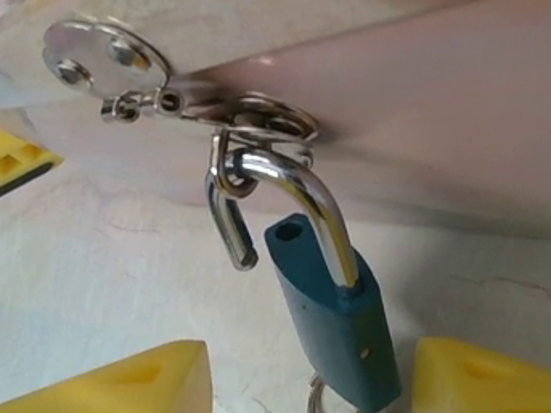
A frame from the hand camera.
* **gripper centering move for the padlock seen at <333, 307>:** Right: 0.3 cm, up: 1.2 cm.
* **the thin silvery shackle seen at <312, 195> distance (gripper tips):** 2.9 cm.
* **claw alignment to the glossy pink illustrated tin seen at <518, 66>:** Right: 1.8 cm, up: 5.2 cm.
